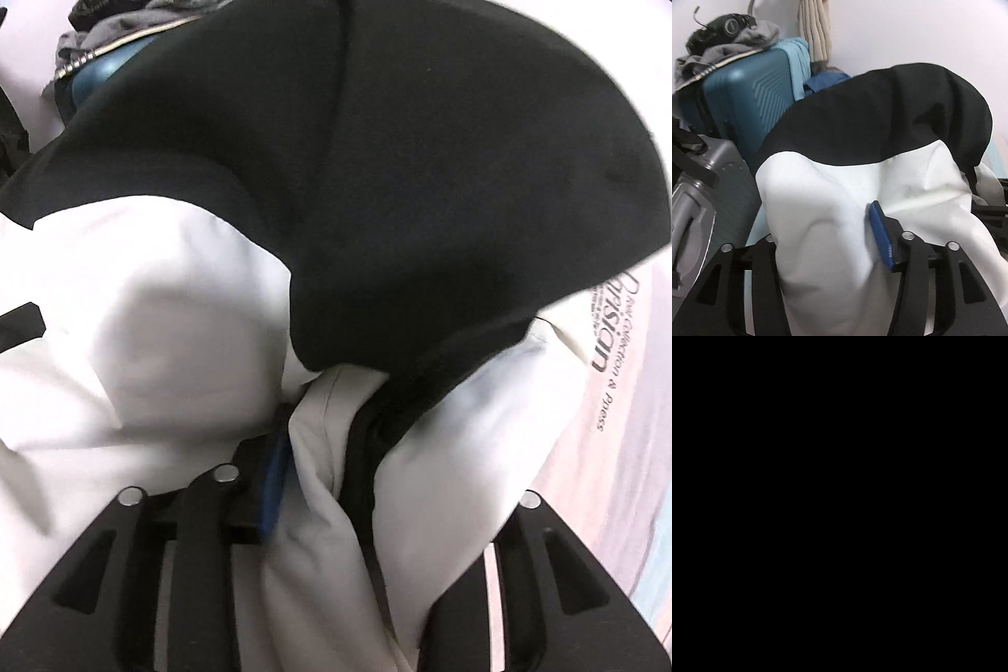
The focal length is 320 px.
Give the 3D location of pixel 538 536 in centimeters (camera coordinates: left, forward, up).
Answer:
(-4.5, 4.9, -4.4)

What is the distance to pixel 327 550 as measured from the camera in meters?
0.07

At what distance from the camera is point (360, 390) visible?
8.8cm

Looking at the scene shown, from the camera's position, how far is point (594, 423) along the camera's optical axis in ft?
0.84

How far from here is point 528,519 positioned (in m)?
0.05

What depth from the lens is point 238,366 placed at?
0.314 ft

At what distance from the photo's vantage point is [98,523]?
0.161 ft

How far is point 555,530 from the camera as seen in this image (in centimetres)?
4.9

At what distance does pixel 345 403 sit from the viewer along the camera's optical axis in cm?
8.7

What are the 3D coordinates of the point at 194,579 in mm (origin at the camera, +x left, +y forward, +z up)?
(26, 41, -45)

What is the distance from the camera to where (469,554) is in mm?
50

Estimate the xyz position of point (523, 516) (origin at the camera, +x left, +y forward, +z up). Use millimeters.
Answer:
(-43, 55, -41)
